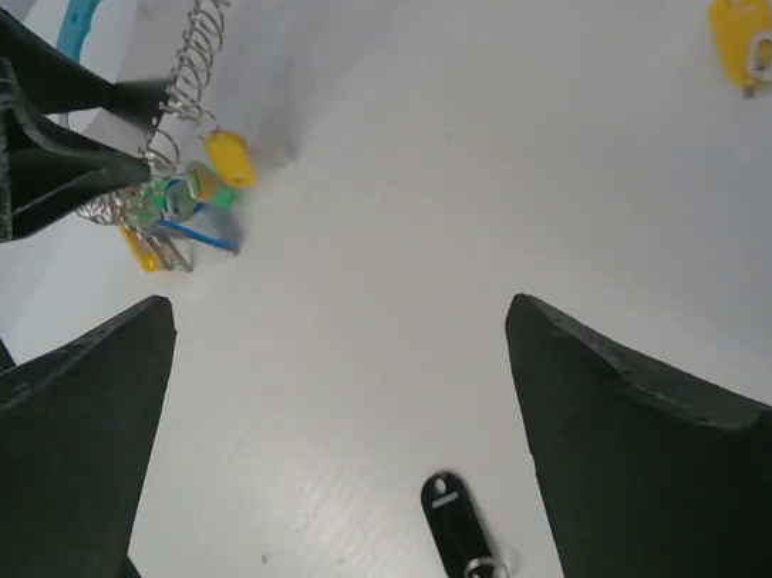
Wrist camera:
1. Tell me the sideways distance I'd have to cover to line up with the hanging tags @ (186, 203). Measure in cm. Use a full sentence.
The lateral move that lines the hand up with the hanging tags @ (186, 203) is 9.3 centimeters left.
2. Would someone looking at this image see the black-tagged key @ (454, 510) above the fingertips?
No.
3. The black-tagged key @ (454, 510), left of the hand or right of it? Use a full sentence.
With respect to the fingers, the black-tagged key @ (454, 510) is located on the right.
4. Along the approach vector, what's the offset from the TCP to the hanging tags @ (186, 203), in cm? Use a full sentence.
Projected onto the approach axis, the distance from the fingertips to the hanging tags @ (186, 203) comes to 16.6 centimeters.
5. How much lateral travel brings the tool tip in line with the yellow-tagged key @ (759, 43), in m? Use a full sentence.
Measured left/right from the fingertips, the yellow-tagged key @ (759, 43) sits 0.173 meters right.
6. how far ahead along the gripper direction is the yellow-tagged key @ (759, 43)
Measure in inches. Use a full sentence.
Moving straight along its axis, the tool tip reaches the level of the yellow-tagged key @ (759, 43) after 5.4 inches.
